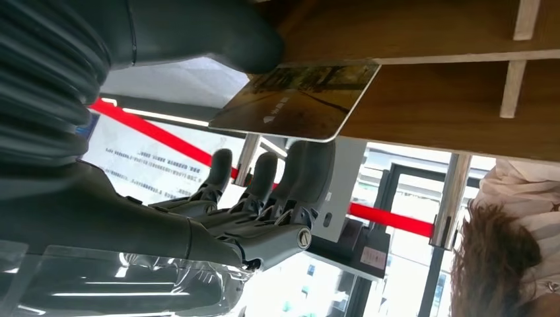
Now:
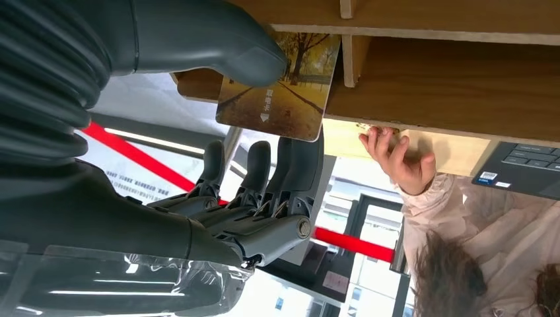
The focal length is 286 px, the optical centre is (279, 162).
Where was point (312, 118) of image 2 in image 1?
moved
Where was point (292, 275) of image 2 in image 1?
[330, 252]
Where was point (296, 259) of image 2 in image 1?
[333, 236]
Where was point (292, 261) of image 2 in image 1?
[329, 238]
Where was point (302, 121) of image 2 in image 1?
moved
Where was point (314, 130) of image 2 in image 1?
moved
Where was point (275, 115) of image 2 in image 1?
moved
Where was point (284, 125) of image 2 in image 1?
moved
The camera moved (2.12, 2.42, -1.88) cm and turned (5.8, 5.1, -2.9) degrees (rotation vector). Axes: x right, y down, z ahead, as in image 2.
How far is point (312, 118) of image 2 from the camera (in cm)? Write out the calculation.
In image 1: it moved, so can't triangulate
Depth by eye ≈ 12.6 cm
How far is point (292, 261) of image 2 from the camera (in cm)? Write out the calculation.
In image 1: (329, 238)
Lens distortion: small
Corrected for the turn = (329, 238) rotated by (-5.8, -5.1, 2.9) degrees = (300, 271)
Parallax in y = 271 − 261 = 10 px
Pixels from centre = 271 − 162 = 109 px
Depth = (focal length × move down − pixels from centre × move ahead) ÷ parallax = (286 × 2.42 − 109 × (-1.88)) ÷ 10 = (692.12 − (-204.92)) ÷ 10 = 897.04 ÷ 10 = 89.7 cm
